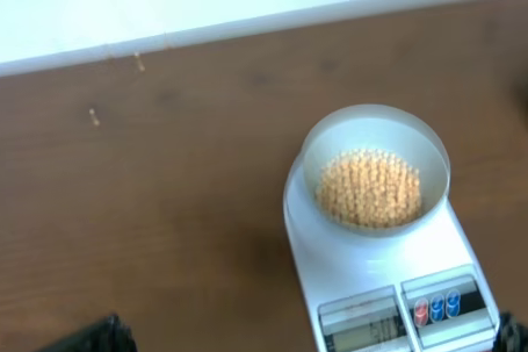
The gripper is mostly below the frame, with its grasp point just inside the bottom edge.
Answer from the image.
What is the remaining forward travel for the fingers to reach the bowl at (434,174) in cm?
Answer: Around 22.7 cm forward.
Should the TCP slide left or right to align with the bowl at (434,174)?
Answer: My answer: right.
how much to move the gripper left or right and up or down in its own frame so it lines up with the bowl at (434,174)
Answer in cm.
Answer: It's 10.0 cm right and 4.0 cm down in the gripper's frame.
